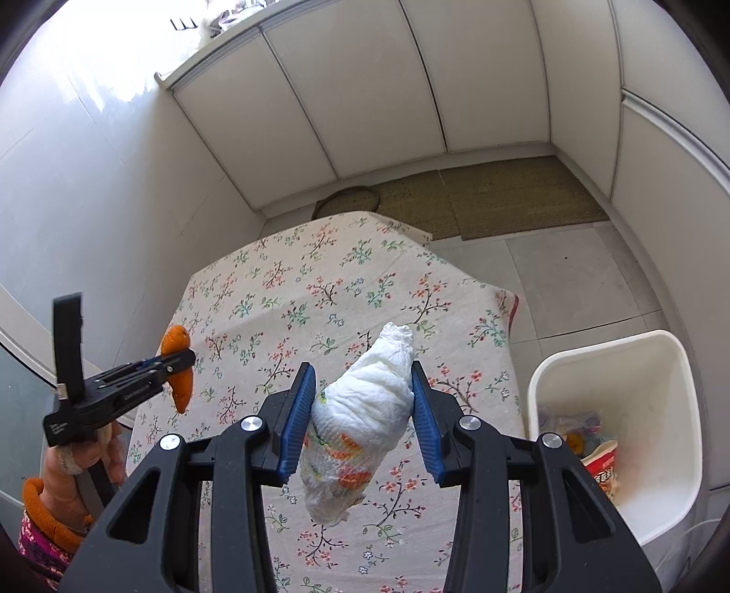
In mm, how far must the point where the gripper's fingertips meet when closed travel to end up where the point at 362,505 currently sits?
172

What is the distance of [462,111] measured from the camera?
0.694 m

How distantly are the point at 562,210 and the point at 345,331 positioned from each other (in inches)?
28.73

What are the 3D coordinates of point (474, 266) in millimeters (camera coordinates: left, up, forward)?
(-275, 86, 640)

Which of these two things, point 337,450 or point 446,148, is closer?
point 337,450

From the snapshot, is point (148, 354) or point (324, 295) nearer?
point (324, 295)

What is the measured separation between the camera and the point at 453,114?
70.8 cm

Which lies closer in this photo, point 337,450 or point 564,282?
point 337,450

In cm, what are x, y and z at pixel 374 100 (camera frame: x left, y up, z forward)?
(-4.2, 61.3, 69.7)

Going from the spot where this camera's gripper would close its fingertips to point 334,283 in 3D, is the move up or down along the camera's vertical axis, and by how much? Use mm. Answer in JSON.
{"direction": "up", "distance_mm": 62}

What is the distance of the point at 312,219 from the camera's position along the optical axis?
99.0cm

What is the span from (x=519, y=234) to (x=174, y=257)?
96.4cm

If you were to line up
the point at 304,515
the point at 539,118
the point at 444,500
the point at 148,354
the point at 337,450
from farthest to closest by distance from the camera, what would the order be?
the point at 539,118 → the point at 148,354 → the point at 304,515 → the point at 444,500 → the point at 337,450

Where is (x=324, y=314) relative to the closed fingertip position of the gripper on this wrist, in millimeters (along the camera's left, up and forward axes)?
(48, 20, 230)

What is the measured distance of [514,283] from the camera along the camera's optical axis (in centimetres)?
57.3

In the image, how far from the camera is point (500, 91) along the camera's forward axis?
60.8 centimetres

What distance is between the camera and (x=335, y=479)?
3.39 inches

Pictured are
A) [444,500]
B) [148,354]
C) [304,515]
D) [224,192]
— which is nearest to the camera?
[444,500]

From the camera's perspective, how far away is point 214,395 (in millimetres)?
349

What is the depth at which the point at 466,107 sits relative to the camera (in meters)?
0.680

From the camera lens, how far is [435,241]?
0.731 metres

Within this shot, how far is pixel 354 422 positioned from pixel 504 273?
24.37 inches

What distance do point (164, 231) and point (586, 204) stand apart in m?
1.251

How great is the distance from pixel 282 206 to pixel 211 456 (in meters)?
1.146

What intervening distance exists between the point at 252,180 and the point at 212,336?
2.534 ft

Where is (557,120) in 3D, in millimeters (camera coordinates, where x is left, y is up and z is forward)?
(-634, 584, 594)

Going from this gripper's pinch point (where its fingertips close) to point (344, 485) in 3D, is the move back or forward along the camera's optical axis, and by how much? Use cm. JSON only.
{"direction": "back", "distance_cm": 4.3}
